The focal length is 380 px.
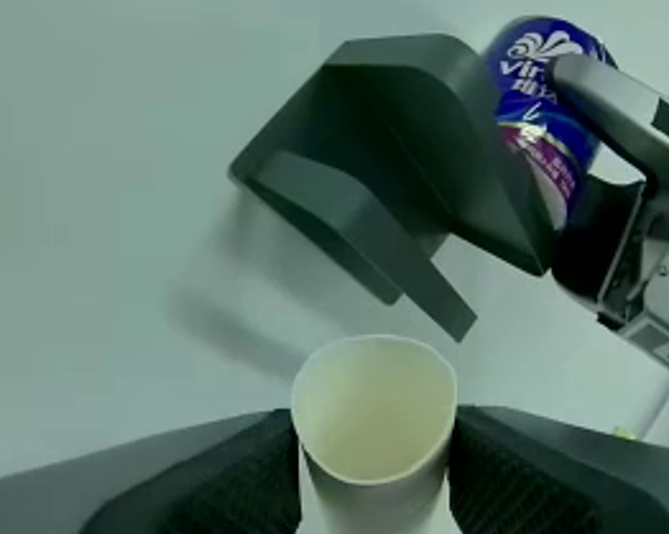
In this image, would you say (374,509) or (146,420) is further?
(146,420)

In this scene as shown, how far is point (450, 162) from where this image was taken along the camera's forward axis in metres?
0.196

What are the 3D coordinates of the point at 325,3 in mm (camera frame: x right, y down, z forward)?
(-7, -141, 180)

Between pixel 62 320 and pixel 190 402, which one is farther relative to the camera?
pixel 190 402

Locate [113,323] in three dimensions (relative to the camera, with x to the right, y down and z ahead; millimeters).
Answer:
(-119, 32, 196)

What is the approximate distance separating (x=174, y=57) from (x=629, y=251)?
0.272m

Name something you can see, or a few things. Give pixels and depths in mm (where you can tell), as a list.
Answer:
- holder (389,167): 240 mm
- tube (374,440)
- blue roll (547,90): 170 mm

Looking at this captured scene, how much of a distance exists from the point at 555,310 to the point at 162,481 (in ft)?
1.727

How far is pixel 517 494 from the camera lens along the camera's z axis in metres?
0.066

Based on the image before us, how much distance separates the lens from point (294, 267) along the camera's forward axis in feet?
0.788

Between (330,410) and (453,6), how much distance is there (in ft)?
0.833

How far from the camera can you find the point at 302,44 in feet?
0.606

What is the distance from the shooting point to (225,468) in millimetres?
63

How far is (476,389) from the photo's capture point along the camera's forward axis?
1.422ft

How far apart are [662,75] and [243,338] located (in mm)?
671

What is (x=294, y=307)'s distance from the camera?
0.253m

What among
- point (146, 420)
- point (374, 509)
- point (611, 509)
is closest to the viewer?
point (611, 509)

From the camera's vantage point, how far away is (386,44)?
158 mm
